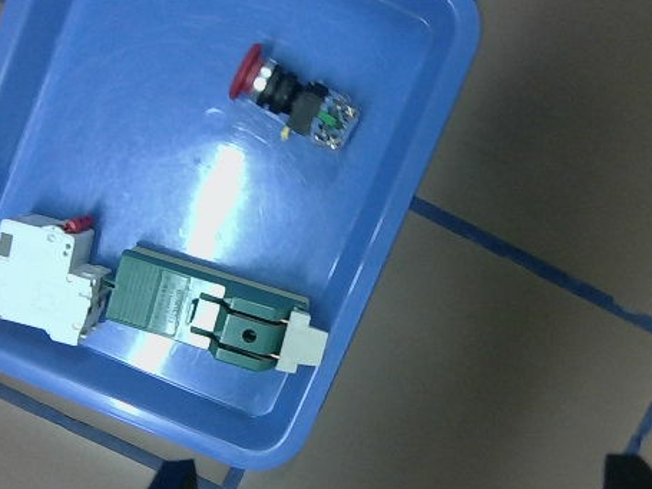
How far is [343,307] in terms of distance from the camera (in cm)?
41.8

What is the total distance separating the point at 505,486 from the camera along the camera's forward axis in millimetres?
467

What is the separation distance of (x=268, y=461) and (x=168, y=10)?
293mm

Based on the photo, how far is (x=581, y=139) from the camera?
1.423 ft

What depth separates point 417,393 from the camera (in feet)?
1.501

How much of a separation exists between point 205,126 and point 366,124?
0.104m

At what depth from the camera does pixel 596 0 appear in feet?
1.381

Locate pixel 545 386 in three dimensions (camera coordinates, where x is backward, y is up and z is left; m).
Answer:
(-0.457, -0.098, -0.152)

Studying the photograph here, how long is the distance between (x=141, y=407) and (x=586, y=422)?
302mm

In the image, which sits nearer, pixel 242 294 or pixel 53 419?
pixel 242 294

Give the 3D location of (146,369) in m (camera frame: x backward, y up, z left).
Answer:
(-0.449, -0.083, 0.120)

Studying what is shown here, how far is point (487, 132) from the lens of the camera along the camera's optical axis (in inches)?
17.04

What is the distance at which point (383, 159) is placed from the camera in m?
0.430

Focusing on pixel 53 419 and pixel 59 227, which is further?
pixel 53 419

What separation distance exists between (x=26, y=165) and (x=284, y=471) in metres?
0.267

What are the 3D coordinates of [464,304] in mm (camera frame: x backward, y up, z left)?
(-449, -41, -94)

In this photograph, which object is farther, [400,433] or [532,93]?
[400,433]

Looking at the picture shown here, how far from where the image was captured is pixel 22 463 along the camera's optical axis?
1.517ft

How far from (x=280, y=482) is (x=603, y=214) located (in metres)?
0.287

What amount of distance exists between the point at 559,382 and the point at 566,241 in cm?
9.8

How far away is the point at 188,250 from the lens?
17.34 inches
